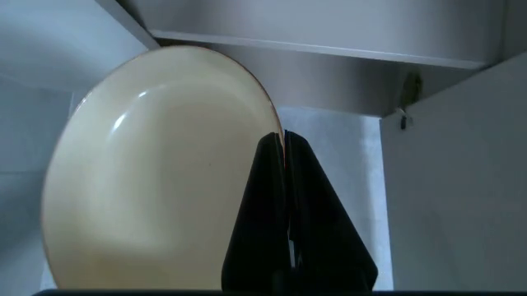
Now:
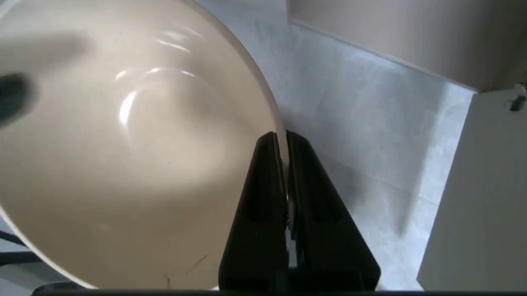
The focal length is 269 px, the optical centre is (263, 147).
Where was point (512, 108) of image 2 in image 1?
[402, 127]
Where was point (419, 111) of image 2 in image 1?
[349, 143]
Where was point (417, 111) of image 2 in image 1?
[348, 144]
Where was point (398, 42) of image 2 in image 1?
[302, 95]
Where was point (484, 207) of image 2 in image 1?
[412, 217]
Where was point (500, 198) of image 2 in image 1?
[417, 206]
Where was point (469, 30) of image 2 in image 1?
[353, 73]
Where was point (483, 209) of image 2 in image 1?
[412, 219]
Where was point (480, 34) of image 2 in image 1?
[363, 75]
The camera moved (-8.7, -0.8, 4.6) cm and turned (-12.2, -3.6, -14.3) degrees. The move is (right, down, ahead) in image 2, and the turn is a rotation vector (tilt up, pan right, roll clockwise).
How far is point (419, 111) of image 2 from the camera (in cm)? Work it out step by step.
In image 1: (349, 143)
Lens distortion: small
Corrected for the turn = (349, 143) rotated by (12.2, 3.6, 14.3) degrees = (375, 109)
Parallax in x = 375 − 419 = -44 px
Pixels from centre = 375 − 263 = 112 px
Depth = (focal length × move right − pixels from centre × move ahead) / parallax = (269 × (-8.7) − 112 × 4.6) / (-44) = (-2340.3 − 515.2) / (-44) = -2855.5 / (-44) = 64.9 cm
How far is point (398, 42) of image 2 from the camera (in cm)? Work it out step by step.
In image 1: (302, 95)
Lens distortion: small
Corrected for the turn = (302, 95) rotated by (12.2, 3.6, 14.3) degrees = (342, 46)
Parallax in x = 342 − 398 = -56 px
Pixels from centre = 342 − 263 = 79 px
Depth = (focal length × move right − pixels from centre × move ahead) / parallax = (269 × (-8.7) − 79 × 4.6) / (-56) = (-2340.3 − 363.4) / (-56) = -2703.7 / (-56) = 48.3 cm
